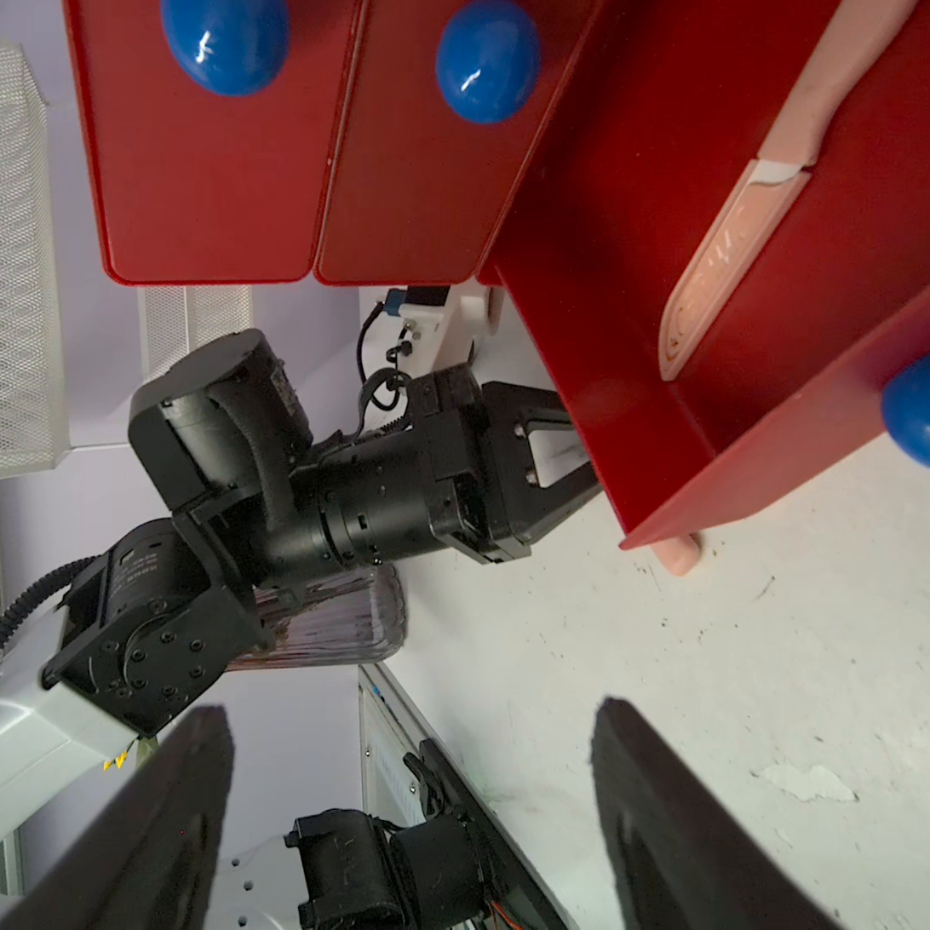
To be level with the matching pink knife at [735, 261], the gripper must still advance 0.151 m.
From the hand camera's perspective, the matching pink knife at [735, 261] is offset from the gripper centerline by 0.038 m up.
The TCP must translate sideways to align with the matching pink knife at [735, 261], by 0.122 m to the right.
